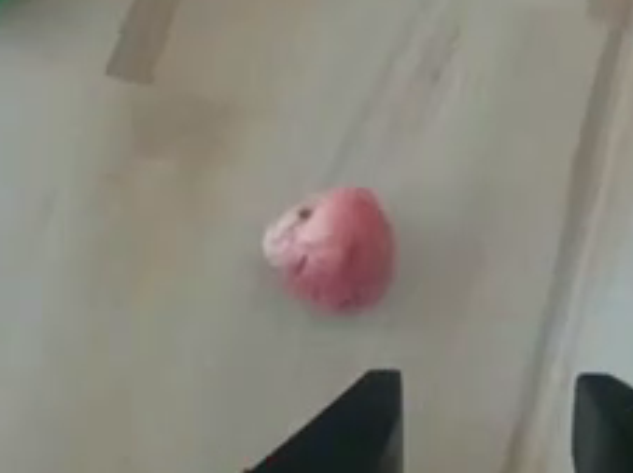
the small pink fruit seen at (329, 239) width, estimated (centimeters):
2.6
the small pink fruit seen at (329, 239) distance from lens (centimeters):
19.3
